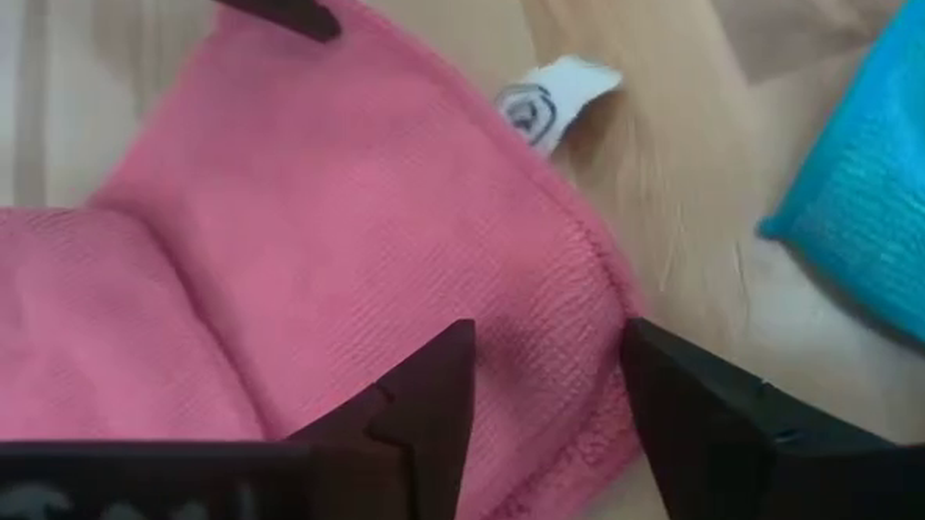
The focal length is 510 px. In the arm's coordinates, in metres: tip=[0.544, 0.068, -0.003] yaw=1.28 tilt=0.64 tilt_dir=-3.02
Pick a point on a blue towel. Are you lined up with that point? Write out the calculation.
Blue towel: pixel (888, 215)
Where the gripper would land if lowered vertically: (550, 336)
Offset right in the picture ≈ 0.064 m
Offset up in the picture ≈ 0.021 m
Picture right, in the arm's axes = (cos(yaw), sin(yaw)) = (cos(1.28), sin(1.28)) = (0.287, 0.958)
Picture up, in the arm's axes = (-sin(yaw), cos(yaw)) = (-0.958, 0.287)
Move = offset right · picture right + offset up · picture up = 0.064 · (0.287, 0.958) + 0.021 · (-0.958, 0.287) = (-0.002, 0.067) m
Goal = tip + move = (0.544, 0.068) + (-0.002, 0.067) = (0.542, 0.135) m
Distance to move = √((-0.002)² + 0.067²) = 0.067 m
Lined up (within 0.02 m)? 0.067 ≥ 0.02, so no
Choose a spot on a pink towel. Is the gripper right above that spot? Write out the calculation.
Pink towel: pixel (329, 213)
Where the gripper would land if lowered vertically: (550, 336)
Offset right in the picture ≈ -0.058 m
Offset up in the picture ≈ 0.034 m
Picture right, in the arm's axes = (cos(yaw), sin(yaw)) = (cos(1.28), sin(1.28)) = (0.287, 0.958)
Picture up, in the arm's axes = (-sin(yaw), cos(yaw)) = (-0.958, 0.287)
Move = offset right · picture right + offset up · picture up = -0.058 · (0.287, 0.958) + 0.034 · (-0.958, 0.287) = (-0.049, -0.046) m
Goal = tip + move = (0.544, 0.068) + (-0.049, -0.046) = (0.495, 0.022) m
Distance to move = √((-0.049)² + (-0.046)²) = 0.067 m
Lined up (within 0.02 m)? 0.067 ≥ 0.02, so no
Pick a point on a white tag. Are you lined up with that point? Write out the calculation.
White tag: pixel (540, 104)
Where the gripper would land if lowered vertically: (550, 336)
Offset right in the picture ≈ 0.000 m
Offset up in the picture ≈ 0.053 m
Picture right, in the arm's axes = (cos(yaw), sin(yaw)) = (cos(1.28), sin(1.28)) = (0.287, 0.958)
Picture up, in the arm's axes = (-sin(yaw), cos(yaw)) = (-0.958, 0.287)
Move = offset right · picture right + offset up · picture up = 0.000 · (0.287, 0.958) + 0.053 · (-0.958, 0.287) = (-0.051, 0.015) m
Goal = tip + move = (0.544, 0.068) + (-0.051, 0.015) = (0.493, 0.083) m
Distance to move = √((-0.051)² + 0.015²) = 0.053 m
Lined up (within 0.02 m)? 0.053 ≥ 0.02, so no
